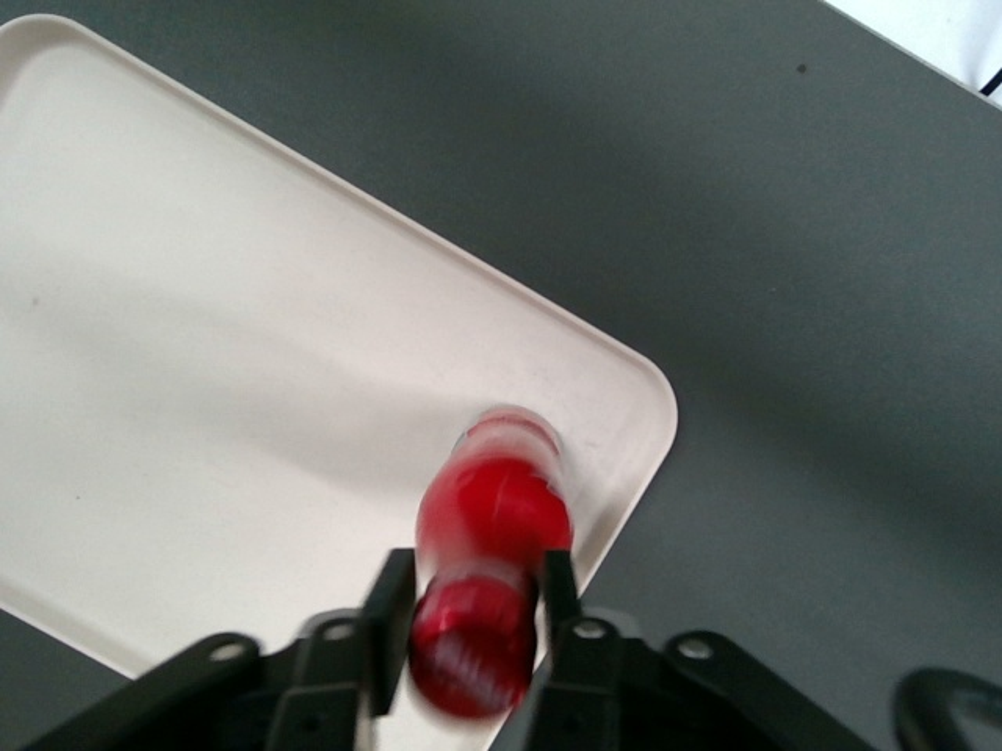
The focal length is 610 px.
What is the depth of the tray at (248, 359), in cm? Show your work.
Physical size ~ 27.3 cm
Edge pixels: (90, 655), (362, 192)
Apparent size = sqrt((362 - 90)**2 + (655 - 192)**2) = 537 px
Distance from the camera = focal length * physical size / apparent size = 610 * 27.3 / 537 = 31.0 cm
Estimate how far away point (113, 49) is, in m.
0.29
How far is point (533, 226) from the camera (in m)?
0.30
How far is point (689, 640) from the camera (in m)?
0.10
